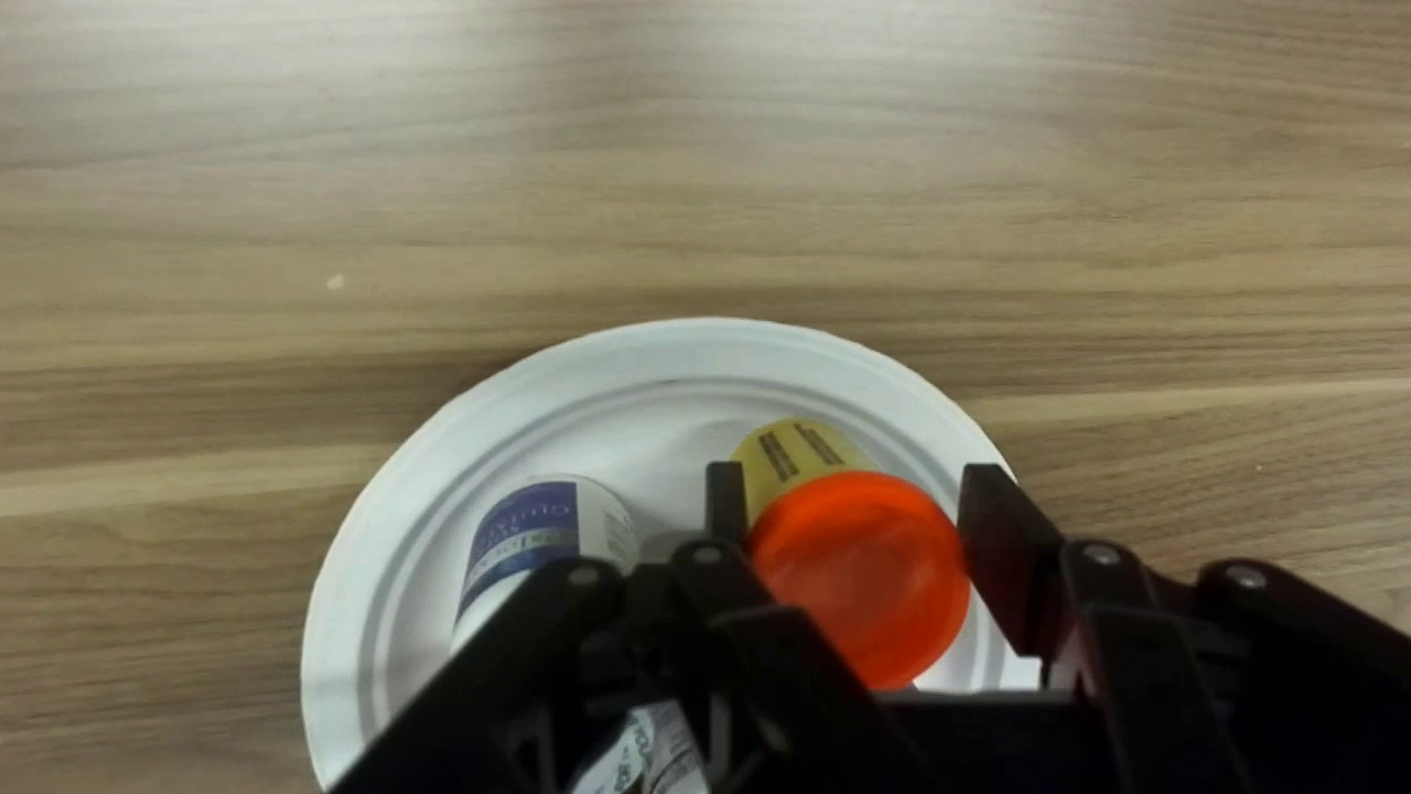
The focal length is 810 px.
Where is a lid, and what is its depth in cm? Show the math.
Pixel: (866, 585)
Endpoints: (794, 489), (951, 642)
Apparent size = sqrt((951 - 794)^2 + (642 - 489)^2) = 219 px
Actual size: about 4.6 cm
Depth = focal length * actual size / apparent size = 810 * 4.6 / 219 = 17.0 cm
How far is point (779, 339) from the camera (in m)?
0.209
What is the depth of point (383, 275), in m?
0.212
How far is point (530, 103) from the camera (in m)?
0.207
